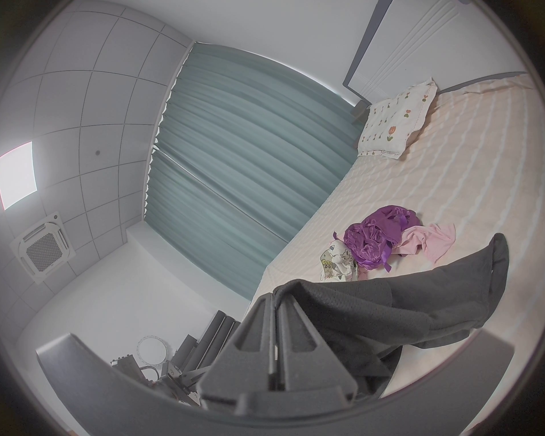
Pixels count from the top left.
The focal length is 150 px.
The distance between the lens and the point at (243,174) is 1.73 meters.
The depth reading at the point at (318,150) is 1.45 meters.
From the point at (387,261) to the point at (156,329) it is 3.06 meters.
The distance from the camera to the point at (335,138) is 1.36 meters.
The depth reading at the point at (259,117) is 1.43 meters.
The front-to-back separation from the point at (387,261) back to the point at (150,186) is 1.84 meters.
